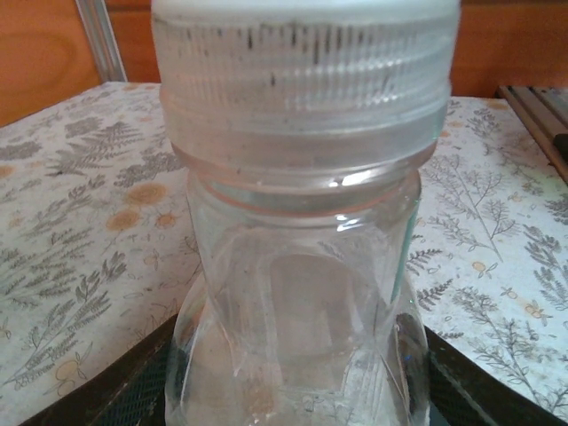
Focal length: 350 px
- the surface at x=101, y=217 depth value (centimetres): 30.4
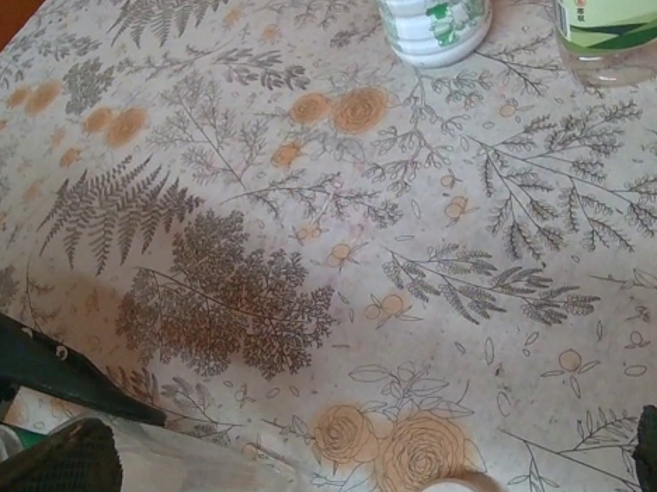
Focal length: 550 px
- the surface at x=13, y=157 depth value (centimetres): 51.5
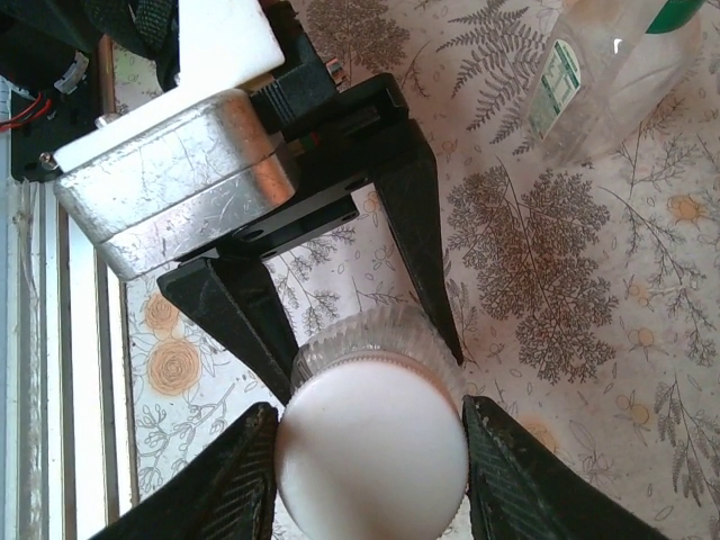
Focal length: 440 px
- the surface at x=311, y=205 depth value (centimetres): 15.0
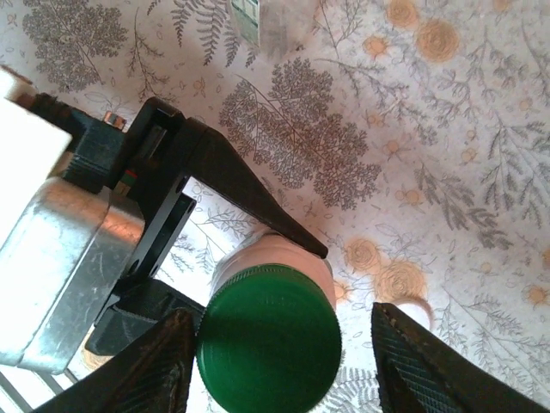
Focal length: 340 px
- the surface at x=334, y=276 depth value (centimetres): 29.0
